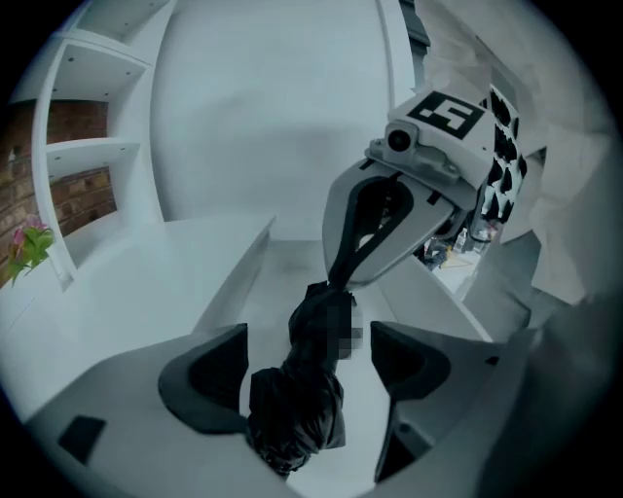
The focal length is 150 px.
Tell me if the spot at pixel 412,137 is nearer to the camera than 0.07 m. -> no
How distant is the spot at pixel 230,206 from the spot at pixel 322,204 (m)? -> 0.360 m
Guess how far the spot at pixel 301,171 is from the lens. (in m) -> 0.481 m
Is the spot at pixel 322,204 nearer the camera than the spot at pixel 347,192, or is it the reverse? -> the spot at pixel 347,192
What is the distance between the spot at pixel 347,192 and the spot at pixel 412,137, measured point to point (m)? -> 0.083 m
